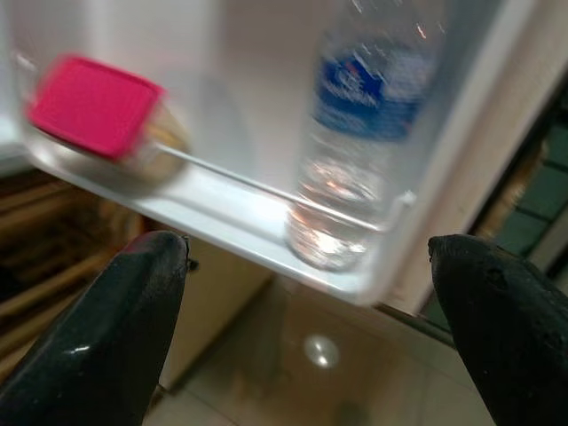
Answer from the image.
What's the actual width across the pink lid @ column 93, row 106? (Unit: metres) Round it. 0.06
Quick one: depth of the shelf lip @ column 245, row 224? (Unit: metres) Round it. 0.24
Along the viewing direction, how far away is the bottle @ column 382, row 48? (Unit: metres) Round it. 0.16
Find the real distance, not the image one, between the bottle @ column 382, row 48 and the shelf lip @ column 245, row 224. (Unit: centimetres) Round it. 14
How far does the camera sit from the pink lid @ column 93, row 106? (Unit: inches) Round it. 9
